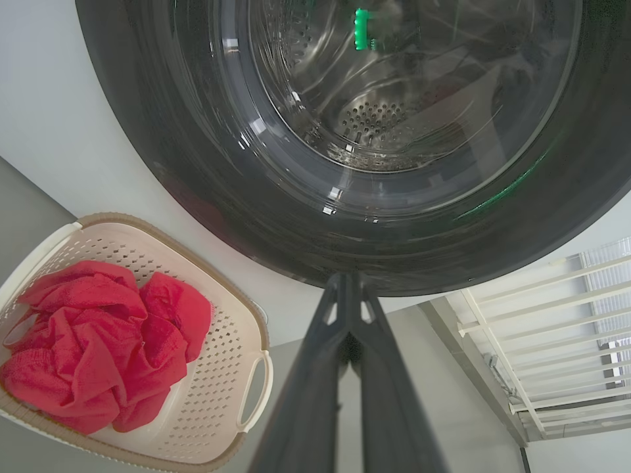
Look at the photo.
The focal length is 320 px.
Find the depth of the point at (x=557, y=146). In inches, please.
About 9.6 inches.
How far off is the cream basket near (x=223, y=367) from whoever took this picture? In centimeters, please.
About 47.5 centimeters.
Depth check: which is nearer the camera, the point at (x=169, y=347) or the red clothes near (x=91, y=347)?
The red clothes near (x=91, y=347).
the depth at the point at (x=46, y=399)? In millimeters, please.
About 252 millimeters.
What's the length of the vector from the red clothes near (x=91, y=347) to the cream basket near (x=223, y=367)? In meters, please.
About 0.224 meters.
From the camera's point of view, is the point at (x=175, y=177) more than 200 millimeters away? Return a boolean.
True
